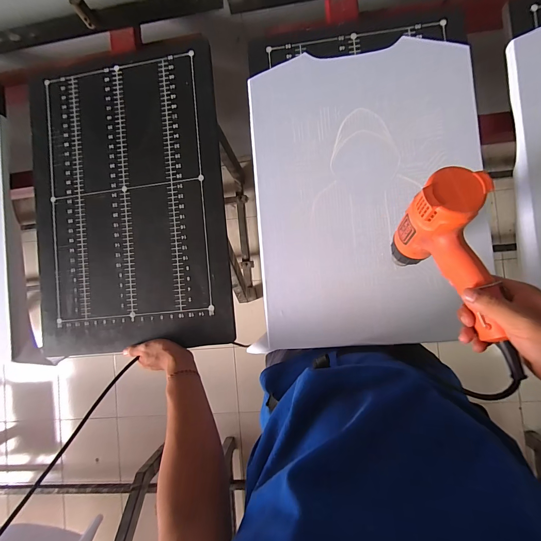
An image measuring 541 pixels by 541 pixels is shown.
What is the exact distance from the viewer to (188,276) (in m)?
0.566

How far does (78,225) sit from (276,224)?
410mm

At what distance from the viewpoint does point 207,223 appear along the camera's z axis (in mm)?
569

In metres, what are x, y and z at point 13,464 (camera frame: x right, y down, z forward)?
(-1.655, 1.252, 1.913)

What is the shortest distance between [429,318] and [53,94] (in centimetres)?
86.5

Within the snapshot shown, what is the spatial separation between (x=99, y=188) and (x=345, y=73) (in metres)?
0.525

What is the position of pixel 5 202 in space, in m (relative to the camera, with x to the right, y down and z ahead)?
(-0.572, -0.146, 0.640)

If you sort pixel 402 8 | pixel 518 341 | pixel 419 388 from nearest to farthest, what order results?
pixel 518 341 < pixel 419 388 < pixel 402 8

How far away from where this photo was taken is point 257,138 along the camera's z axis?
564 millimetres

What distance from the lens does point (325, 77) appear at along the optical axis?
0.553 m

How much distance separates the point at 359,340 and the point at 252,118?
46.1 cm

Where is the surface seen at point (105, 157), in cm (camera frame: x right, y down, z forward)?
(-33.4, -22.9, 60.0)

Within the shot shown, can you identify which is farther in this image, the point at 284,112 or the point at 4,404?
the point at 4,404

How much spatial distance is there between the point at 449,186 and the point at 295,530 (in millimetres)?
343

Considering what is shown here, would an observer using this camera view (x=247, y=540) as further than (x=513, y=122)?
No

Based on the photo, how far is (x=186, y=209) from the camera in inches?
22.67

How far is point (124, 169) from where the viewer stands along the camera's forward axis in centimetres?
59.6

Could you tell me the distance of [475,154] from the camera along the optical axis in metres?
0.520

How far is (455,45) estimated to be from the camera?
529 mm

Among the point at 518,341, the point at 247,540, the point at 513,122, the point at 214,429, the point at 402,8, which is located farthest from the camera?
the point at 402,8

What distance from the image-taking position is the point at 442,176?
1.047 ft

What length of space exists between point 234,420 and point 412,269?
3.994ft
